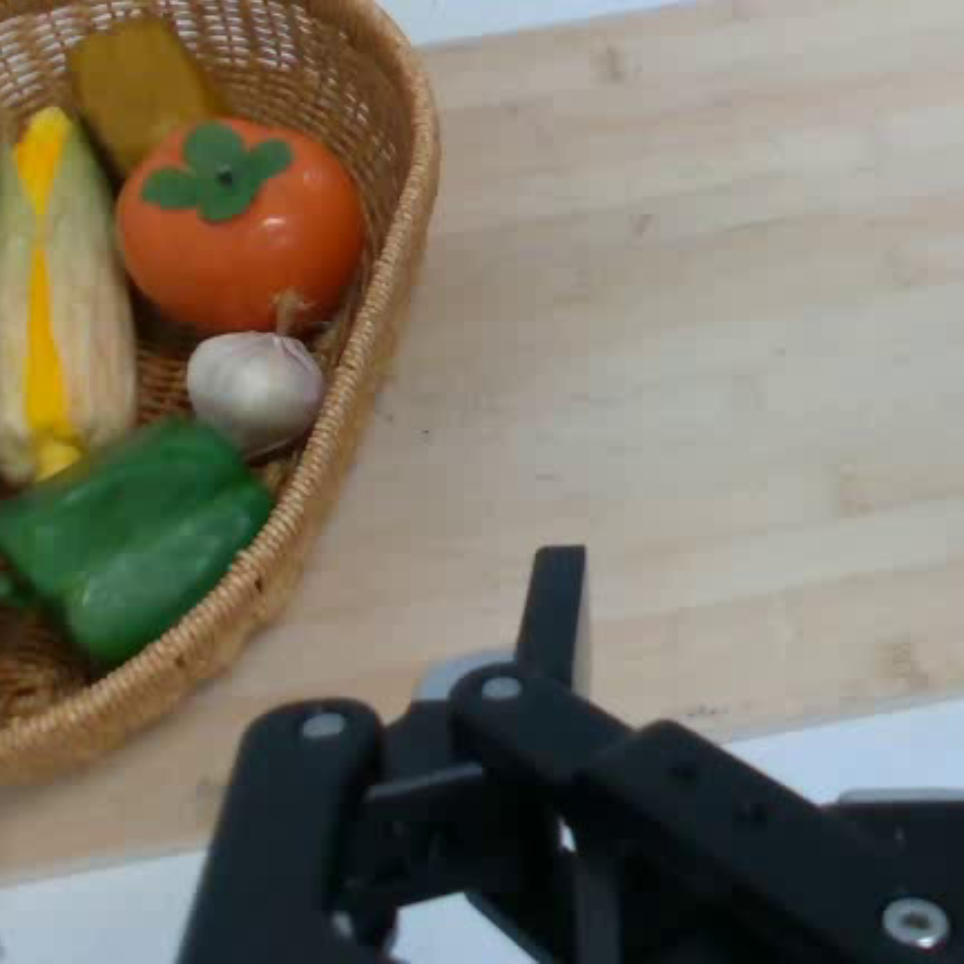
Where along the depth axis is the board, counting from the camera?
Approximately 54.7 centimeters.
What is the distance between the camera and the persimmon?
Approximately 49.7 centimeters.
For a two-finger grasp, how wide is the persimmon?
Approximately 8.9 centimeters.
